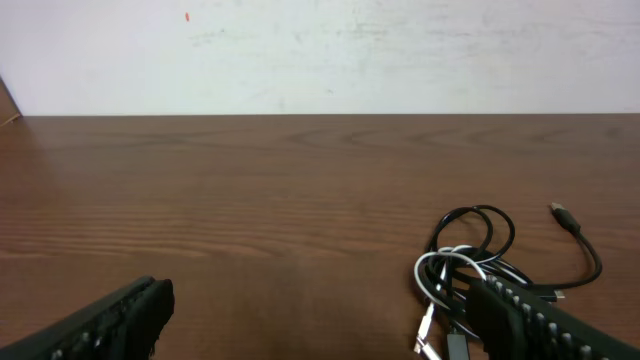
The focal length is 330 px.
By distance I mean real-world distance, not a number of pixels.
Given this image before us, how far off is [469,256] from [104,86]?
24.31 inches

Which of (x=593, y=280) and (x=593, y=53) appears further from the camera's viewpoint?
(x=593, y=53)

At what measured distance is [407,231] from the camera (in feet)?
1.12

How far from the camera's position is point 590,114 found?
588 mm

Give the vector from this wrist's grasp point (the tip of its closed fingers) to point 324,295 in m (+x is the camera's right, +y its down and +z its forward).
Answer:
(0.003, 0.064, 0.180)

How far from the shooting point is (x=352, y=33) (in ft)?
1.68

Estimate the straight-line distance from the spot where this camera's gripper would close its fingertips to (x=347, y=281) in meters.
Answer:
0.20

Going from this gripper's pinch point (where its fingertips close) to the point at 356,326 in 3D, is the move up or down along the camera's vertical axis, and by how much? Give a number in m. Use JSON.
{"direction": "down", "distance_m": 0.080}

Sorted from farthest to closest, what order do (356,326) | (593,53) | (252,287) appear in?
1. (593,53)
2. (252,287)
3. (356,326)

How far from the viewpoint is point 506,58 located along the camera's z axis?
0.54 m

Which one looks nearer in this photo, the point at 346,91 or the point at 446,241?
the point at 446,241

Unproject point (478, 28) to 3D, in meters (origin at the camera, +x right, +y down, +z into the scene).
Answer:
(0.248, -0.241, 0.511)

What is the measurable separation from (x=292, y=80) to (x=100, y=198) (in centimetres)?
33.2

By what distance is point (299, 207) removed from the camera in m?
0.37

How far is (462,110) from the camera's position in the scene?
23.03 inches

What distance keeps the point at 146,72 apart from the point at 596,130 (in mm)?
758

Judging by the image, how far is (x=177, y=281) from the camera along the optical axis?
287mm

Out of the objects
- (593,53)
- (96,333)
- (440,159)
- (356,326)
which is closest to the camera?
(96,333)

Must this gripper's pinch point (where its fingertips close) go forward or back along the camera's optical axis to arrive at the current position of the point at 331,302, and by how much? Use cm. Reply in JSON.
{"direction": "forward", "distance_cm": 17.5}

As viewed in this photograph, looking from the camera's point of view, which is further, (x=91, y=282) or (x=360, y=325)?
(x=91, y=282)

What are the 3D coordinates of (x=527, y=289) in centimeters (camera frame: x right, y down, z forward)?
(16.7, 8.9, 26.2)

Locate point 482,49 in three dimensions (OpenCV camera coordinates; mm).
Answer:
(262, -215, 529)

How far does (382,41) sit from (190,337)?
1.579 feet

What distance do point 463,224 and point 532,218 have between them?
0.08 metres

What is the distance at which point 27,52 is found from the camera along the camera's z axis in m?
0.52

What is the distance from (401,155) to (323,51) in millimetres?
215

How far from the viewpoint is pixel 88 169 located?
0.44m
